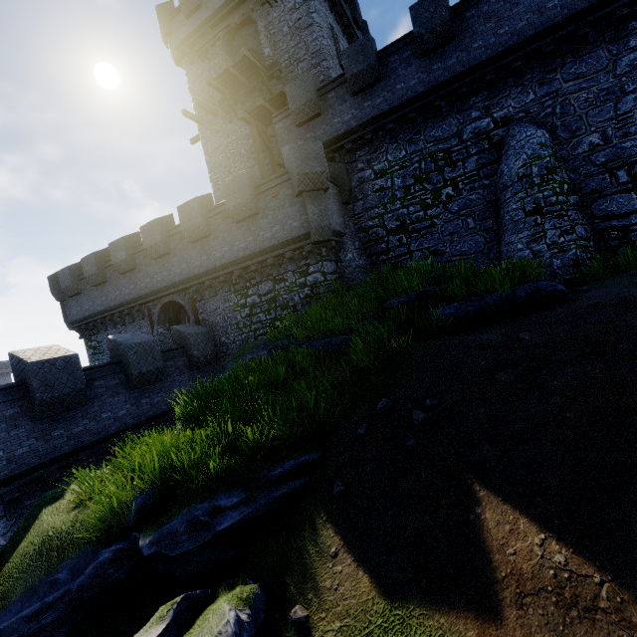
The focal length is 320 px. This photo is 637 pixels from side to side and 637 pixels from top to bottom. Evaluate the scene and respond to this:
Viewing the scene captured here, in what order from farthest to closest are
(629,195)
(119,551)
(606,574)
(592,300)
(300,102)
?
1. (300,102)
2. (629,195)
3. (592,300)
4. (119,551)
5. (606,574)

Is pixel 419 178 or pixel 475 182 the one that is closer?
pixel 475 182

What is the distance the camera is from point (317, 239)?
13.1 meters

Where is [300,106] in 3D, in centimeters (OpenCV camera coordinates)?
(-88, -1010, 1514)

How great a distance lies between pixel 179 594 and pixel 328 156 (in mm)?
16283

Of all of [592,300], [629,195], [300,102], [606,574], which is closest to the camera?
[606,574]

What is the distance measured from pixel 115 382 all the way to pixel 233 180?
954 centimetres

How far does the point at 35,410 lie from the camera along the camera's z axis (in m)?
9.70

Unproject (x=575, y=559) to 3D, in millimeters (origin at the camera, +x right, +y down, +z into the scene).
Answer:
(2821, 2646, 3492)

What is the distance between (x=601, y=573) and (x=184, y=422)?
715cm

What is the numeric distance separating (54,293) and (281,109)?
19.3 metres

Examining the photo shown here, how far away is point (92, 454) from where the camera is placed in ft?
36.4

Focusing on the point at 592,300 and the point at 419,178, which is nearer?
the point at 592,300

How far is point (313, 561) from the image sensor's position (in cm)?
468

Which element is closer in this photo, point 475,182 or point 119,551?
point 119,551

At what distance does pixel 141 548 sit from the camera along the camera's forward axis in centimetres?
513

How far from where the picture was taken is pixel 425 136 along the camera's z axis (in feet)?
45.2

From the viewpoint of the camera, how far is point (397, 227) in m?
14.7

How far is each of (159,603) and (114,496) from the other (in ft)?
6.35

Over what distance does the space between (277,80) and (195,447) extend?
66.7 ft

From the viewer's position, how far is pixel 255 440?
6500 mm

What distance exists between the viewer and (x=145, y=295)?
18.2 metres

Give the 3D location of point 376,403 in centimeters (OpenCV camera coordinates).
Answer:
(124, 182, 680)
